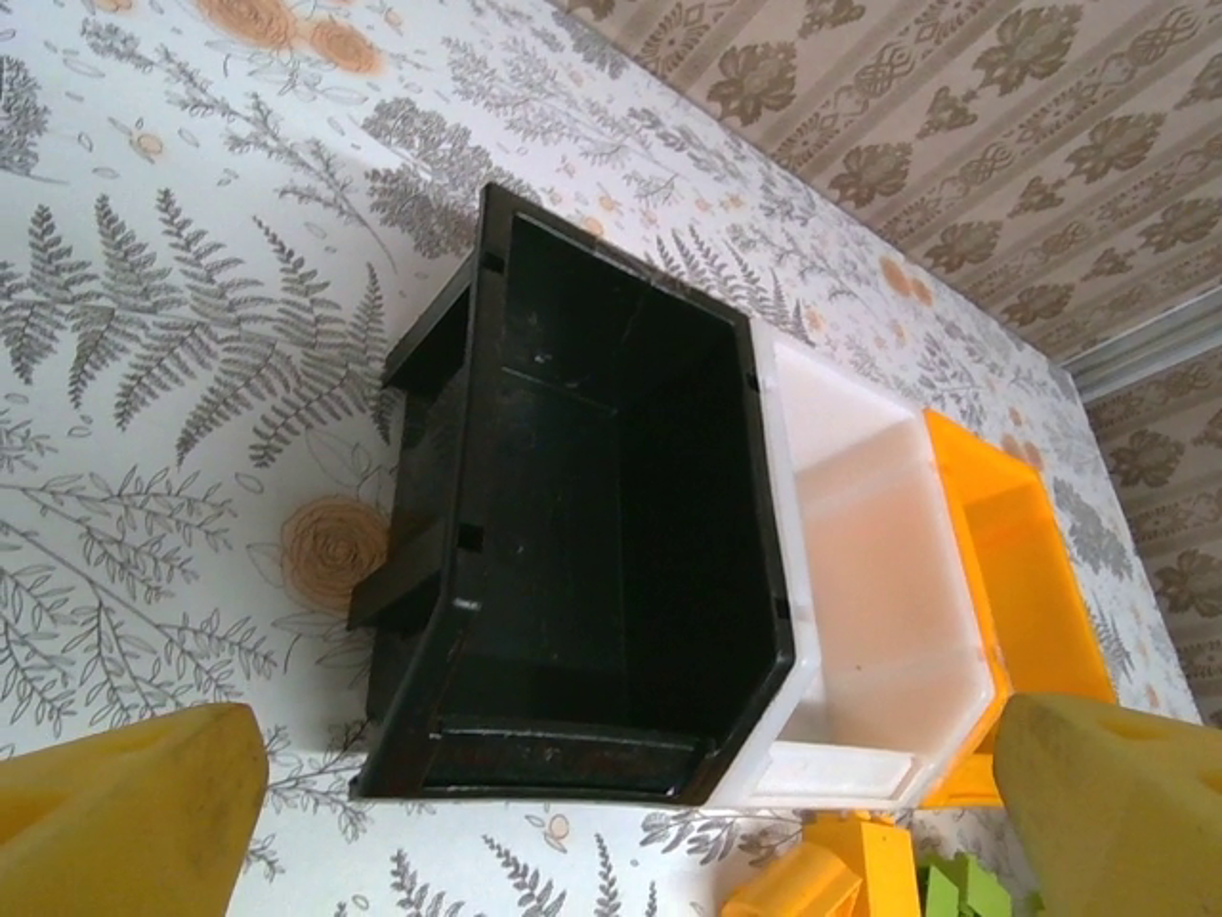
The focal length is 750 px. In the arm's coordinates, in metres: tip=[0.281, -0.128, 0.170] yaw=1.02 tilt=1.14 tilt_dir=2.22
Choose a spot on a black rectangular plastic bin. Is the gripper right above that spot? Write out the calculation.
Black rectangular plastic bin: pixel (573, 516)
Spot straight below the gripper: (274, 832)
Offset right in the picture ≈ 0.089 m
Offset up in the picture ≈ 0.121 m
Picture right, in the arm's axes = (cos(yaw), sin(yaw)) = (cos(1.02), sin(1.02)) = (0.523, 0.852)
Picture up, in the arm's axes = (-sin(yaw), cos(yaw)) = (-0.852, 0.523)
Move = offset right × picture right + offset up × picture up = 0.089 × (0.523, 0.852) + 0.121 × (-0.852, 0.523) = (-0.057, 0.139) m
New position = tip + move = (0.281, -0.128) + (-0.057, 0.139) = (0.224, 0.011) m
Length of the move = √((-0.057)² + 0.139²) = 0.150 m
Lined up (within 0.02 m)? 0.150 ≥ 0.02, so no
